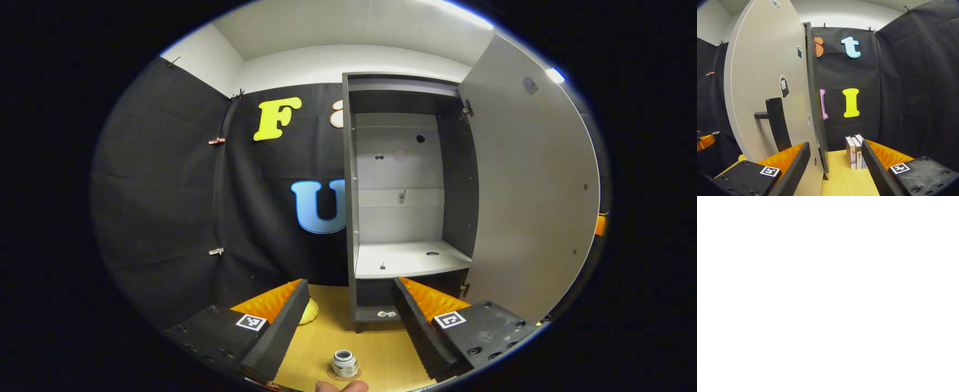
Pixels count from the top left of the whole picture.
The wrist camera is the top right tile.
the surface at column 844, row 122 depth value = 104.8cm
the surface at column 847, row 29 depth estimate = 103.4cm
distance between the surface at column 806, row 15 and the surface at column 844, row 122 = 142.9cm
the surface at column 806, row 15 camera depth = 98.2cm
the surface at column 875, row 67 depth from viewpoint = 107.7cm
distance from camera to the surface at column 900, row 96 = 84.5cm
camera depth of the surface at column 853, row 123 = 106.0cm
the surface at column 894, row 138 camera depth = 89.8cm
